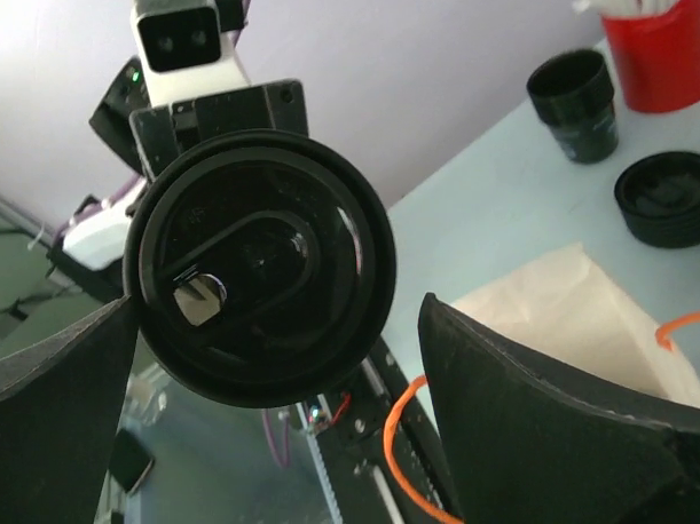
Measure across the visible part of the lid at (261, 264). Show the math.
Actual size ≈ 8.4 cm
Edges: (216, 139), (309, 396)
Apparent size = √((309 - 216)² + (396 - 139)²) = 273 px
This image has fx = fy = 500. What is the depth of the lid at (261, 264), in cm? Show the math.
Depth = focal length × actual size / apparent size = 500 × 8.4 / 273 = 15.4 cm
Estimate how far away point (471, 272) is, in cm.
68.5
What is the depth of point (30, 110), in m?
0.710
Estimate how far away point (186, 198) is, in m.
0.152
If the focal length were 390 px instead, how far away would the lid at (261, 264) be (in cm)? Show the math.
Depth = focal length × actual size / apparent size = 390 × 8.4 / 273 = 12.0 cm
